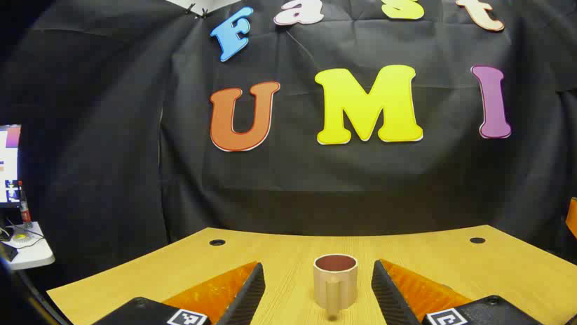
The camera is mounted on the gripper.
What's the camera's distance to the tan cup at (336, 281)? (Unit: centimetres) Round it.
26 cm
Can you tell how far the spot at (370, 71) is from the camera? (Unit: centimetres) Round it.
64 cm
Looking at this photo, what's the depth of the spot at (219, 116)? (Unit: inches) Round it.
32 in
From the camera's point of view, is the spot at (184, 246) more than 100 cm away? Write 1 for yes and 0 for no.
0
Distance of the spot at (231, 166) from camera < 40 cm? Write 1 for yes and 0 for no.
0
